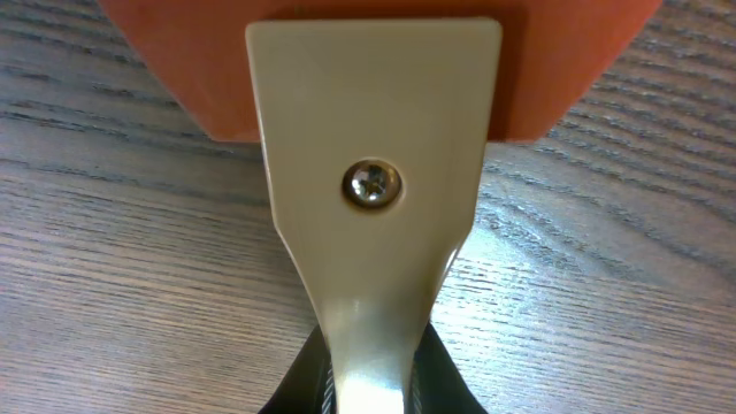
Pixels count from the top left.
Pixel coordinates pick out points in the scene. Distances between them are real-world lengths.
The vector from the spot at column 229, row 308 to the spot at column 193, row 332 has a length of 15 millimetres.
The vector from the spot at column 604, row 261 to the spot at column 511, row 29 has a length of 61 millimetres.
The vector from the spot at column 303, row 291 to the spot at column 562, row 222 has a length of 62 millimetres.
The spot at column 303, row 291 sits 92 millimetres from the camera.
The spot at column 236, row 243 has a depth from the camera of 86 millimetres.
The spot at column 511, row 29 lies at roughly 51 millimetres from the camera.
Seen from the camera, the spot at column 604, row 261 lies at a depth of 85 millimetres.
Between the spot at column 193, row 332 and the spot at column 562, row 222, the greater distance from the camera belongs to the spot at column 193, row 332.
